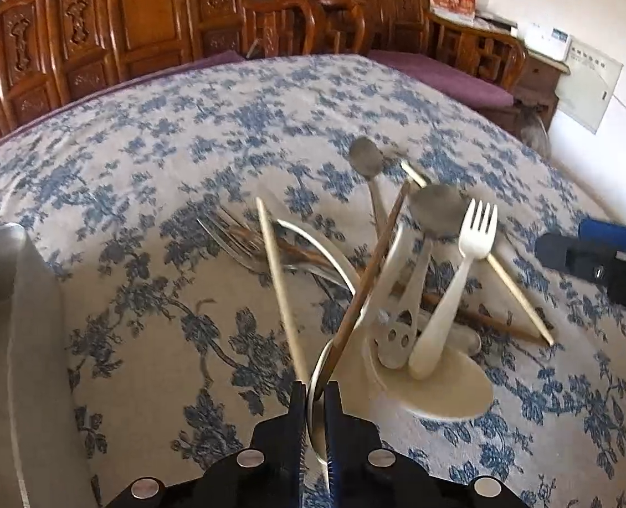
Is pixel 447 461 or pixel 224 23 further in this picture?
pixel 224 23

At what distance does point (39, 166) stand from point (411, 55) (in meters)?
1.336

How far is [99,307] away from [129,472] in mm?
101

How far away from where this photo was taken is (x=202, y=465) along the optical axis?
119 millimetres

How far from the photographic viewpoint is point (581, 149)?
4.096 ft

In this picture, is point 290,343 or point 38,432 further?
point 290,343

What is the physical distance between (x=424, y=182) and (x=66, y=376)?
28.9 cm

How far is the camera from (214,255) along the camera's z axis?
8.11 inches

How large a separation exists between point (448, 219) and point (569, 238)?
111mm

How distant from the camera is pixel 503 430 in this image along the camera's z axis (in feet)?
0.436

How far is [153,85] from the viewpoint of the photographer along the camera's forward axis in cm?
48.4

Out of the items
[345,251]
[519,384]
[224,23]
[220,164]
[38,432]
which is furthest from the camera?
[224,23]

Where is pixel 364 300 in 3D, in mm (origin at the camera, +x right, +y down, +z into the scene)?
(25, 22, 164)

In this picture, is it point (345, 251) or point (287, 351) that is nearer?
point (287, 351)

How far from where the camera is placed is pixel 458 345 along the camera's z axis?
166 mm

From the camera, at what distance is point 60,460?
0.294 ft

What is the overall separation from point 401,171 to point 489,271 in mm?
122

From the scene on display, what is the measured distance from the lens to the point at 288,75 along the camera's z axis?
493mm

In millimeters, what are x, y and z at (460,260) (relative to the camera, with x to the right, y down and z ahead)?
(99, 2, 215)

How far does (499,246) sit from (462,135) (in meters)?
0.206

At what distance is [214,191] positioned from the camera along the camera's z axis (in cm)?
25.5

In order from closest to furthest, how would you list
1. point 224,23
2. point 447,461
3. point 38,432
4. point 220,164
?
point 38,432, point 447,461, point 220,164, point 224,23

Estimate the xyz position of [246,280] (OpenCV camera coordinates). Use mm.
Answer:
(-38, 15, 193)
